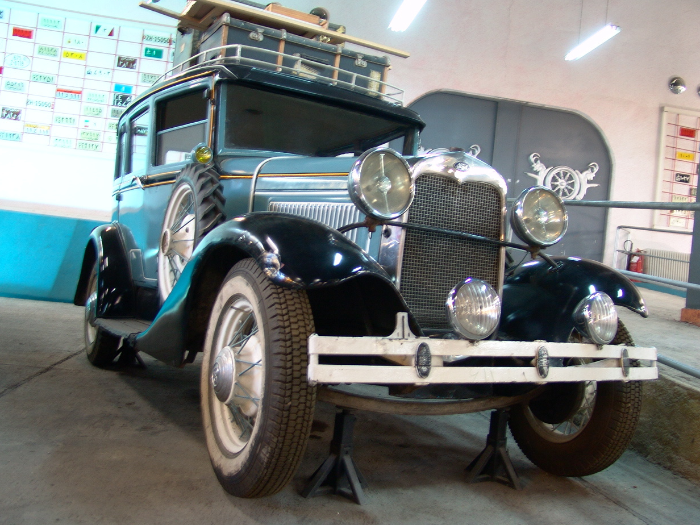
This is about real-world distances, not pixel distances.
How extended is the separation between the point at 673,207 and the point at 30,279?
566cm

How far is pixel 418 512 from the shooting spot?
1798mm

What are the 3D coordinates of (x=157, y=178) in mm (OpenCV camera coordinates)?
(-1119, -486, 3136)

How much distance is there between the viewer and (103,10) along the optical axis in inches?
258

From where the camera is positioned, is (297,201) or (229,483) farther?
(297,201)

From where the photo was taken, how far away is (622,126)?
9188 millimetres

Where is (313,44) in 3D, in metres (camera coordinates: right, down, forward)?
(-0.22, -1.32, 3.28)

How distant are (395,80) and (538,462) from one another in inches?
270

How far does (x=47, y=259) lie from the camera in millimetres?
5593

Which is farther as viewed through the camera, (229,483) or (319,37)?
(319,37)

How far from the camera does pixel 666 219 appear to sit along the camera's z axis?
9.38 m

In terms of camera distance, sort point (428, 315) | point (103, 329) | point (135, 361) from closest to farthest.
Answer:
point (428, 315) → point (103, 329) → point (135, 361)

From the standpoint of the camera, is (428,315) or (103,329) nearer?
(428,315)

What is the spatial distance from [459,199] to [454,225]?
0.10 m

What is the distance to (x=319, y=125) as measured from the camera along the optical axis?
9.57 feet

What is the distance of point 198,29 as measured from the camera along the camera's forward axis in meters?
3.67

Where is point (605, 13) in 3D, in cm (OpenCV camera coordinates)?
(420, -408, 893)

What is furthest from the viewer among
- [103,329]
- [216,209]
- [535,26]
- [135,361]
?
[535,26]

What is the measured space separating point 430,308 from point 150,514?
3.77ft

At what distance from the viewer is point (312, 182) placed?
7.47 feet

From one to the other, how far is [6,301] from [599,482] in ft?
17.4

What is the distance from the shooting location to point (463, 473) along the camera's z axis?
219 cm

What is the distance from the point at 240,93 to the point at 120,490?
185cm
